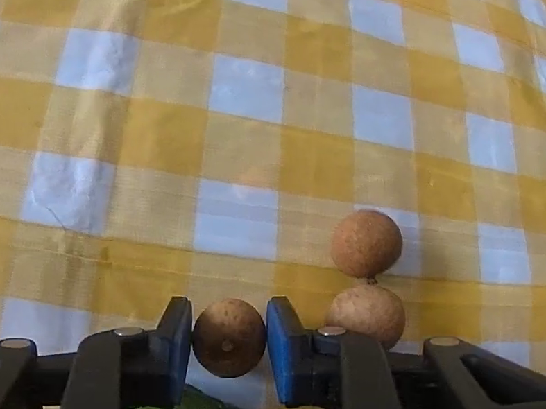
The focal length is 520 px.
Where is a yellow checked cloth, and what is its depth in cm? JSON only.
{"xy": [53, 35], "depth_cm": 20.0}
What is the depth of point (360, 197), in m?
0.21
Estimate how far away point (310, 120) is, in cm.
21.4
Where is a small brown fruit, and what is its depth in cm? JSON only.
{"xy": [230, 335], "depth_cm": 13.6}
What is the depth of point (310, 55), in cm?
22.6
